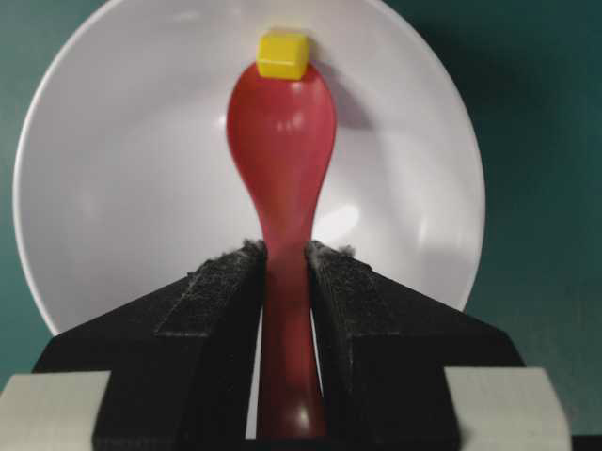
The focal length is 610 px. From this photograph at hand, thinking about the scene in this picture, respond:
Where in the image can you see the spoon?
(283, 132)

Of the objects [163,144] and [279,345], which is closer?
[279,345]

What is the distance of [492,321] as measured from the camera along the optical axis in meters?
0.25

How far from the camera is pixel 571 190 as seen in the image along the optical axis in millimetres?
240

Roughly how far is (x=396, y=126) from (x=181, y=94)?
84 mm

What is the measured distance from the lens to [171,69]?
228 mm

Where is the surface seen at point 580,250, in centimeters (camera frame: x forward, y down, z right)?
(24.0, 0.6, 11.2)

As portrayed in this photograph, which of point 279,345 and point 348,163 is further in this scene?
point 348,163

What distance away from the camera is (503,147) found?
0.24 m

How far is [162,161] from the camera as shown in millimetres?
242

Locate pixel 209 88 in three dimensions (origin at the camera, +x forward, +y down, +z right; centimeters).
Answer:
(23.6, -5.6, -3.4)

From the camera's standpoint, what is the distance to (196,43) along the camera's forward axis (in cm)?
22.2

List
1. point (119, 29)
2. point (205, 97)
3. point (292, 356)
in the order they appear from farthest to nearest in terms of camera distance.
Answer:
point (205, 97)
point (119, 29)
point (292, 356)

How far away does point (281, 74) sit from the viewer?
0.19 metres

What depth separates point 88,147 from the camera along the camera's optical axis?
224 mm

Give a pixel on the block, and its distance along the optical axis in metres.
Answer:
(283, 55), 0.187 metres

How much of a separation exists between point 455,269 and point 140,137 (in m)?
0.13

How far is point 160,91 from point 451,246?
0.12m

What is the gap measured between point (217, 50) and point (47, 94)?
2.43 inches
